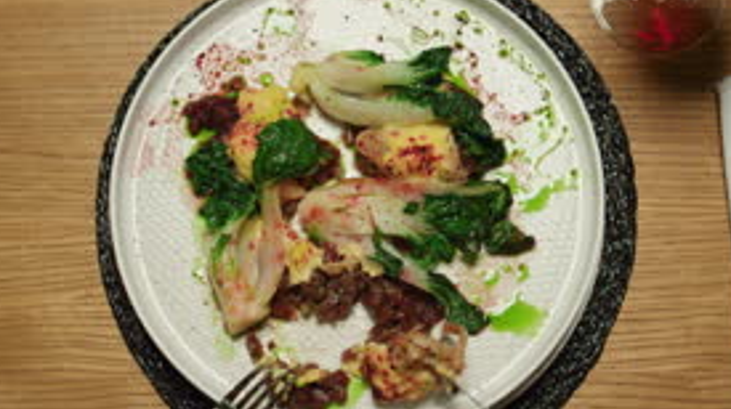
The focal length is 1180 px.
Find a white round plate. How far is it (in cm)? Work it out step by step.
Pixel: (317, 33)
Opposite edges: (115, 150), (599, 213)
Apparent size = √((599 - 115)² + (213 - 150)²) = 488 px
Actual size ≈ 28.0 cm
Distance from the camera = focal length · actual size / apparent size = 1180 · 28.0 / 488 = 67.7 cm
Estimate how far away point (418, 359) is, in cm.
63.1
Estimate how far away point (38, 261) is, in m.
0.69
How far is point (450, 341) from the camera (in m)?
0.65
